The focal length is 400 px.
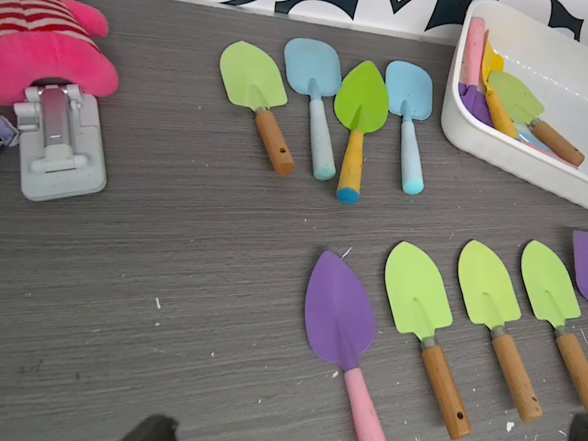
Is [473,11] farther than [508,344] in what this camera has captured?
Yes

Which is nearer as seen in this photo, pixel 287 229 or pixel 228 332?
pixel 228 332

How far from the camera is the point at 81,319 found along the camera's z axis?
0.387 meters

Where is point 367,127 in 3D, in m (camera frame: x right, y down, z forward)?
(0.098, -0.112, 0.509)

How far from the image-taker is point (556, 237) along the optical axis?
1.621 feet

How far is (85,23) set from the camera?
464 mm

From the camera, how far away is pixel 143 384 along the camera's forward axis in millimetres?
372

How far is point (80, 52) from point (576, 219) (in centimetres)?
62.2

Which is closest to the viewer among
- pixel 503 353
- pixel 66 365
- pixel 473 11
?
pixel 66 365

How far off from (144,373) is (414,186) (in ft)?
1.065

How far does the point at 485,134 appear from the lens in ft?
1.502

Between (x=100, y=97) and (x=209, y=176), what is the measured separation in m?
0.143

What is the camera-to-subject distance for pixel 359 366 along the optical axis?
39.9 centimetres

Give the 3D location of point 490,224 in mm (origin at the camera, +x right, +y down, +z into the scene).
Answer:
(256, 5, 488)

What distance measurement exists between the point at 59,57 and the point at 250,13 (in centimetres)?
24.6

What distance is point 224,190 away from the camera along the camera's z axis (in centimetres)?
45.6

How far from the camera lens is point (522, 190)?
0.518 m

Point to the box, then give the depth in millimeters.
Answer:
[555, 178], 472 millimeters

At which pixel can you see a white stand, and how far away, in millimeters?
(61,146), 420 millimeters
